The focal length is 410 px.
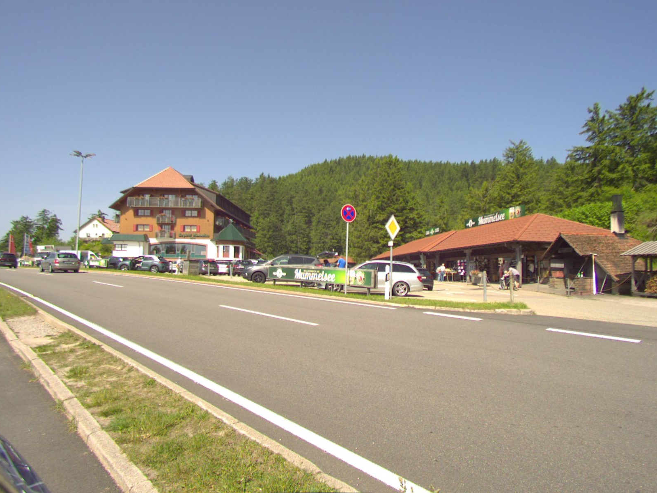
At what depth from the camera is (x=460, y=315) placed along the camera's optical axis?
10.1m

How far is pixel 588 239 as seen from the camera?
1018 inches

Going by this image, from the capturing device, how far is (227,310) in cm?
1052

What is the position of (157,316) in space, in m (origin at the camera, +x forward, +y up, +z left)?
(9.44, -1.57, 3.96)

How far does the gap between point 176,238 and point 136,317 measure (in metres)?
73.7

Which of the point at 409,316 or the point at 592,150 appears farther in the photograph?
the point at 592,150

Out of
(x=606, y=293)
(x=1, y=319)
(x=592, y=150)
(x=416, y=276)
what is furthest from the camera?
(x=592, y=150)

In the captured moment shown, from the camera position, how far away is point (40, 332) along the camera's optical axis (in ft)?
25.2

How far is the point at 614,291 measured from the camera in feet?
81.5

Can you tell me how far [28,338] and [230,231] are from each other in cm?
7262

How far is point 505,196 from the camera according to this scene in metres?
65.6

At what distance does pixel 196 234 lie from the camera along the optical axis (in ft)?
258

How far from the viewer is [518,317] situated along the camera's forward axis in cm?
1021

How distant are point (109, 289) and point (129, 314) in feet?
25.2

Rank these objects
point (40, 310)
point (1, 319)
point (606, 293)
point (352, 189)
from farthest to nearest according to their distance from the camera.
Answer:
1. point (352, 189)
2. point (606, 293)
3. point (40, 310)
4. point (1, 319)

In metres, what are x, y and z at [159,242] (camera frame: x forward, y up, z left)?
(78.62, 0.78, 32.53)

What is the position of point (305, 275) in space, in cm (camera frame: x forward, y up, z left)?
(1607, -110, 91)

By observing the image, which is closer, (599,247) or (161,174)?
(599,247)

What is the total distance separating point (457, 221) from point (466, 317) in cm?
6864

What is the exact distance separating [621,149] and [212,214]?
66.3 meters

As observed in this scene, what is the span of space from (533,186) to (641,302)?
53107 mm

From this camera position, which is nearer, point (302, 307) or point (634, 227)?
point (302, 307)

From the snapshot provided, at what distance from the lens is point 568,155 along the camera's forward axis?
61.2 metres
